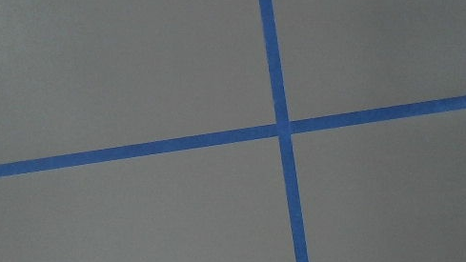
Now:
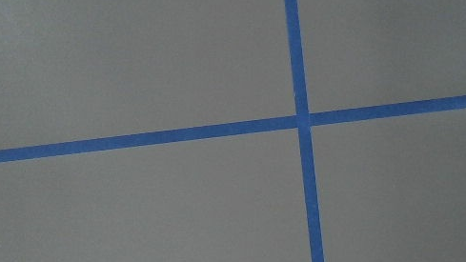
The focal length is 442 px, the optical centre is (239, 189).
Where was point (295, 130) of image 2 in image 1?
[276, 138]
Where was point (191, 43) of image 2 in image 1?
[168, 54]
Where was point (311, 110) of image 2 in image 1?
[291, 118]
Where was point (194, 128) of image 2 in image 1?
[175, 139]
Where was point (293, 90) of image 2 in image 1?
[273, 98]
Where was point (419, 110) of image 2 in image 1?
[400, 115]
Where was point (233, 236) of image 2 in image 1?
[218, 246]
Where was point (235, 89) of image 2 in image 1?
[214, 99]
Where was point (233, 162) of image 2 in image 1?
[215, 172]
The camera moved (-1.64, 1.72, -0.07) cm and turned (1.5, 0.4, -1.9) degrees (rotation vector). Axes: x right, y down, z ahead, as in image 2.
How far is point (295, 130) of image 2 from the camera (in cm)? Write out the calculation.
In image 1: (276, 138)
Lens distortion: small
Corrected for the turn = (276, 138) rotated by (-1.5, -0.4, 1.9) degrees = (274, 151)
Shift in x = 274 − 295 = -21 px
Pixels from centre = 274 − 239 = 35 px
Depth = (focal length × move right − pixels from centre × move ahead) ÷ shift = (442 × (-1.64) − 35 × (-0.07)) ÷ (-21) = (-724.88 − (-2.45)) ÷ (-21) = -722.43 ÷ (-21) = 34.4 cm
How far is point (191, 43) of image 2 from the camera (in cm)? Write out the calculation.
In image 1: (168, 54)
Lens distortion: small
Corrected for the turn = (168, 54) rotated by (-1.5, -0.4, 1.9) degrees = (170, 64)
Shift in x = 170 − 191 = -21 px
Pixels from centre = 170 − 239 = -69 px
Depth = (focal length × move right − pixels from centre × move ahead) ÷ shift = (442 × (-1.64) − (-69) × (-0.07)) ÷ (-21) = (-724.88 − 4.83) ÷ (-21) = -729.71 ÷ (-21) = 34.7 cm
